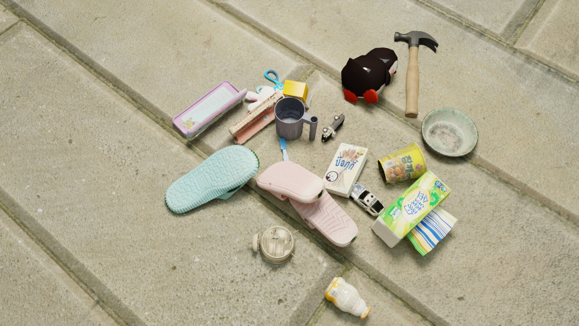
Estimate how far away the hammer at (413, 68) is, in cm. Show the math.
Edges: (404, 34), (416, 117)
Physical size parallel to the image plane ≈ 25.7 cm
Size in pixels = √((416 - 404)² + (117 - 34)²) = 84 px
Focal length ≈ 420 px
Distance = focal length × physical size / size in pixels = 420 × 25.7 / 84 = 128.5 cm
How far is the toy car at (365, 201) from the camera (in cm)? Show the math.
Edges: (353, 188), (381, 212)
Physical size parallel to the image plane ≈ 9.6 cm
Size in pixels = √((381 - 353)² + (212 - 188)²) = 37 px
Distance = focal length × physical size / size in pixels = 420 × 9.6 / 37 = 109.0 cm
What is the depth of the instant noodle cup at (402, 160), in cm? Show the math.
Edges: (381, 176), (423, 155)
Physical size parallel to the image plane ≈ 12.6 cm
Size in pixels = √((423 - 381)² + (176 - 155)²) = 47 px
Distance = focal length × physical size / size in pixels = 420 × 12.6 / 47 = 112.6 cm
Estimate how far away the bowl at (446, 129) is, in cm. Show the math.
Edges: (421, 132), (478, 132)
Physical size parallel to the image plane ≈ 16.1 cm
Size in pixels = 478 - 421 = 57 px
Distance = focal length × physical size / size in pixels = 420 × 16.1 / 57 = 118.6 cm
